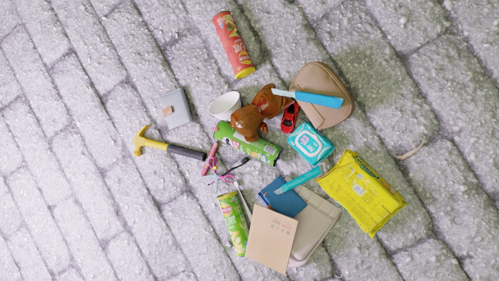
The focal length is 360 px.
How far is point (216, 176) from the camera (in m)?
1.250
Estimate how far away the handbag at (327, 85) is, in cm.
109.5
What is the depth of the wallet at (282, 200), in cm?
114.8
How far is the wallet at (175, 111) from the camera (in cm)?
129.5
